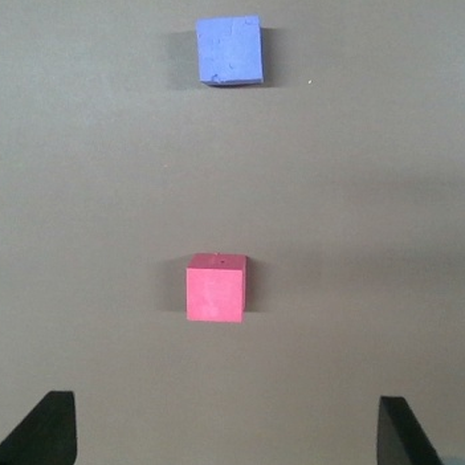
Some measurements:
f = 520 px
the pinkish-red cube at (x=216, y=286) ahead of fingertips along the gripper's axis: 38.3 centimetres
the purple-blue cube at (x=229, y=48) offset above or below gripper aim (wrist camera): up by 20.9 centimetres
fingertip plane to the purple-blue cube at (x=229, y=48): 35.1 centimetres
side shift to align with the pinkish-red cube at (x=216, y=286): left by 3.6 centimetres
